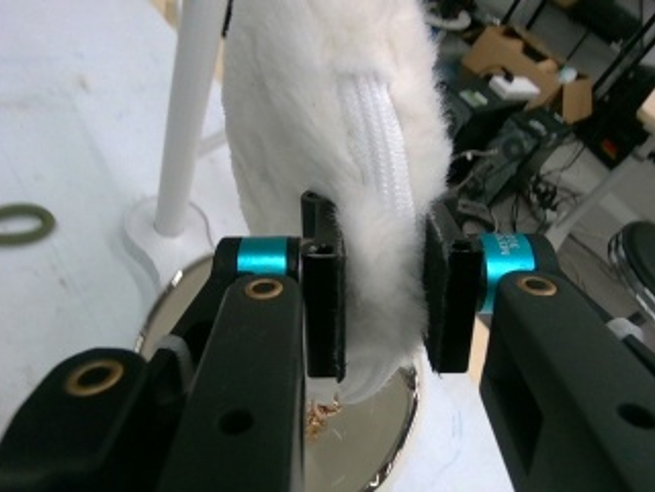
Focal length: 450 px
Which is closest to the camera between the surface at (148, 56) and the surface at (13, 99)? Answer in a sentence.
The surface at (13, 99) is closest.

Which is closest to the camera between the surface at (504, 78) and the surface at (234, 230)? Answer in a sentence.
The surface at (234, 230) is closest.

Which is closest to the camera between the surface at (594, 265) and the surface at (213, 46)? Answer in a sentence.
The surface at (213, 46) is closest.

For the log: distance between the surface at (234, 230) and the surface at (148, 206)? (in mm) Answer in a sentence.
My estimate is 65 mm.

What's the camera's distance to the surface at (148, 206)? (in mm) Tell me briefly.
322 mm or so.

